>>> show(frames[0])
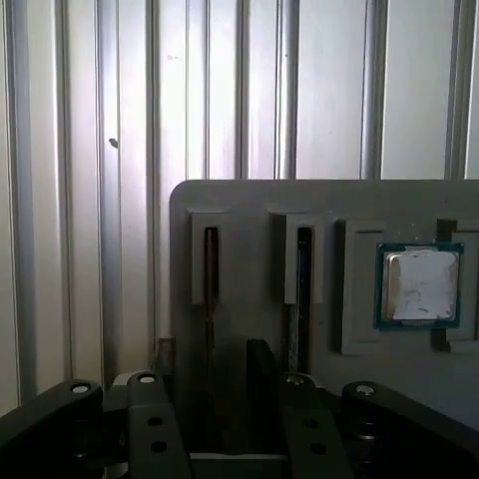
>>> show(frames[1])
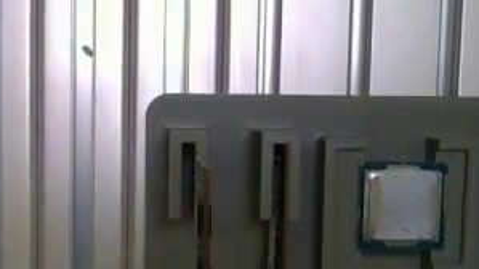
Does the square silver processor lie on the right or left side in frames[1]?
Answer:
Right
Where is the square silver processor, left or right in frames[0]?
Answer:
Right
